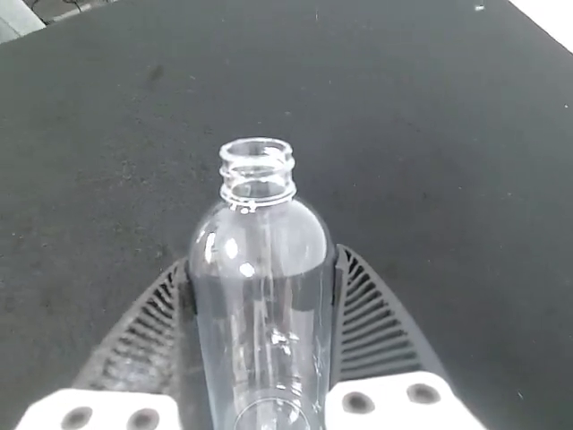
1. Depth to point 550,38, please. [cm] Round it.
32 cm.
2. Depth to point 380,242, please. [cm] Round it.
26 cm.
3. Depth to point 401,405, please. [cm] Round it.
8 cm.
